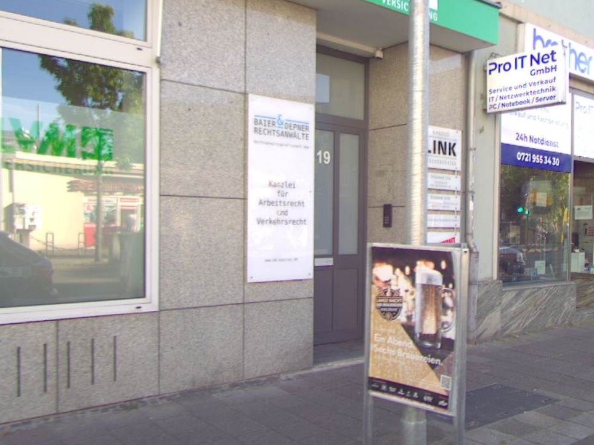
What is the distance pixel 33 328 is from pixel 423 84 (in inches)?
119

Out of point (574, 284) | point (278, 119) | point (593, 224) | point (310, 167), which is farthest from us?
point (593, 224)

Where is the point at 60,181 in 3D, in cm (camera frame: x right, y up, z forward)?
(-165, 28, 445)

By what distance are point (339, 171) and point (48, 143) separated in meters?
3.27

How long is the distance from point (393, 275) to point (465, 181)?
384cm

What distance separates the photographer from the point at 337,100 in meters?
6.81

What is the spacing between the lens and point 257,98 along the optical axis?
17.4ft

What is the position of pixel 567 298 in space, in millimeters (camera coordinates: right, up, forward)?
(3785, -1020, 8266)

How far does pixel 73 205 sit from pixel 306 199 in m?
2.04

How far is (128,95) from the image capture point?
536 centimetres

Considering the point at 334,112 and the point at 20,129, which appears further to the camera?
the point at 334,112

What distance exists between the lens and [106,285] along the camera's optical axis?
15.1 feet

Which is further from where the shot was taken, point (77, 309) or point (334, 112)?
point (334, 112)

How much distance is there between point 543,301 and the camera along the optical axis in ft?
26.0

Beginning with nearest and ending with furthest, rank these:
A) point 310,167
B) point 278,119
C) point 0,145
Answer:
point 0,145 < point 278,119 < point 310,167

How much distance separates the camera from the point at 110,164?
4.64 meters

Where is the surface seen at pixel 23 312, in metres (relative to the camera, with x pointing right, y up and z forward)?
(-1.83, -0.58, 4.28)

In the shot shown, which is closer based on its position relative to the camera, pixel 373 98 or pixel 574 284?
pixel 373 98

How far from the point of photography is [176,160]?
4911 mm

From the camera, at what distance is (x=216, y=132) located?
16.7 ft

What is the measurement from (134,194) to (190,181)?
460 millimetres

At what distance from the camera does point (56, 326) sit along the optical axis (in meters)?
4.37

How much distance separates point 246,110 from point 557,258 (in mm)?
6532
